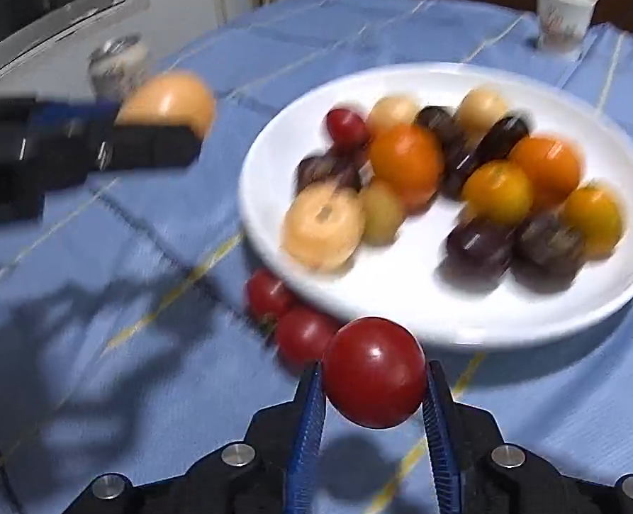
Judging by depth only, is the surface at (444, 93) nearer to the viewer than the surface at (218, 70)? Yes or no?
Yes.
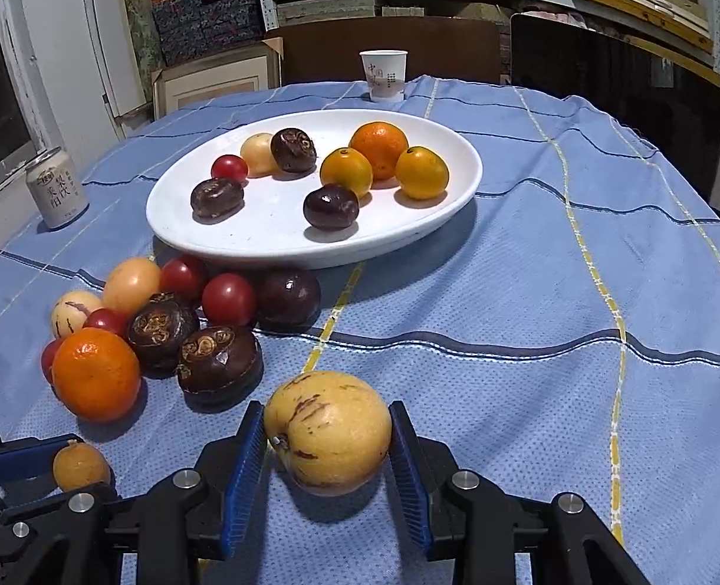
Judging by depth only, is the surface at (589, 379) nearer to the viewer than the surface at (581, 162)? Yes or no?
Yes.
